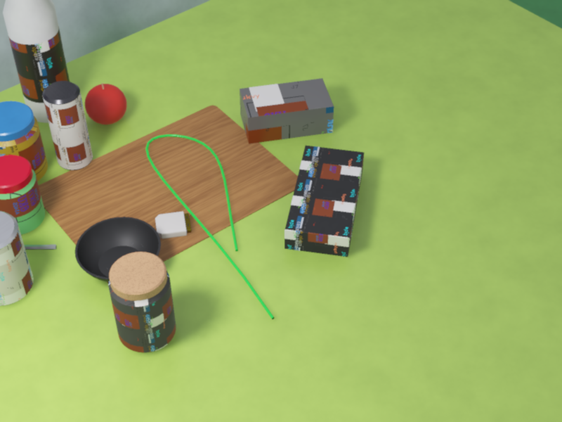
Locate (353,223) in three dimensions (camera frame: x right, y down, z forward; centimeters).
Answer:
(10.1, 1.7, 127.7)

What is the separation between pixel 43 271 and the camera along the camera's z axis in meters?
1.24

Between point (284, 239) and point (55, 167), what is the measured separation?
0.39m

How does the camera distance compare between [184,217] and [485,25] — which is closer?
[184,217]

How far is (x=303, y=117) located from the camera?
1405 mm

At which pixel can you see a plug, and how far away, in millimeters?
(173, 224), 1279 millimeters

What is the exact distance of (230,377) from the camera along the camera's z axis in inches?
43.86

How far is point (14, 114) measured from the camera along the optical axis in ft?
4.28

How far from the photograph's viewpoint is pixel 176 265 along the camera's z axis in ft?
4.08

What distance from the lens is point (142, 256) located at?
1098mm

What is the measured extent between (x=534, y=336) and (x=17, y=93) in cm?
91.3

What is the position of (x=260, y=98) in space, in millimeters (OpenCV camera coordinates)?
(-32, -175, 1414)

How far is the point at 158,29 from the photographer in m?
1.65

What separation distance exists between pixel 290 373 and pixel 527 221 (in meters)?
0.43

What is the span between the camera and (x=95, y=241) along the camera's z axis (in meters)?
1.25

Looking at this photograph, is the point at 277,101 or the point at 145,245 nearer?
the point at 145,245

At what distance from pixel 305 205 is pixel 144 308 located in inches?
12.03

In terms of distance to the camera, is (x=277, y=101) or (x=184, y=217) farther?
(x=277, y=101)
